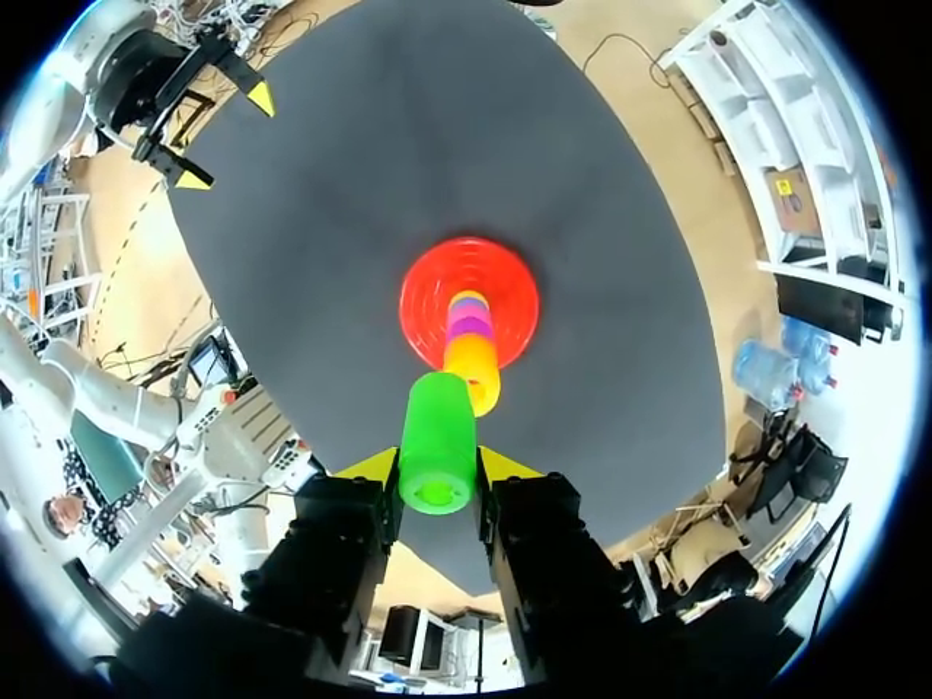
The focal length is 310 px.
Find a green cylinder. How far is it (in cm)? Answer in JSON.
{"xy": [439, 440], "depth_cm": 10.2}
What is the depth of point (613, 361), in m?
0.390
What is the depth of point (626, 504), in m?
0.456
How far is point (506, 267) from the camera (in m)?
0.349
